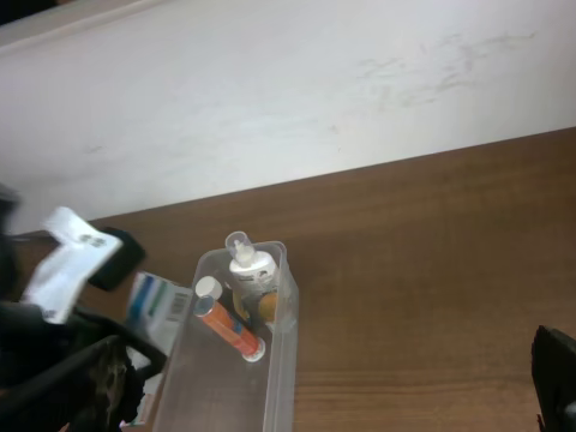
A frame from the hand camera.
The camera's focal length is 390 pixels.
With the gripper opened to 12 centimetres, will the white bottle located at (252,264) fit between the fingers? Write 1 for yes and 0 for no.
1
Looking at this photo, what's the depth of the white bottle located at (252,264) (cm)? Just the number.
52.6
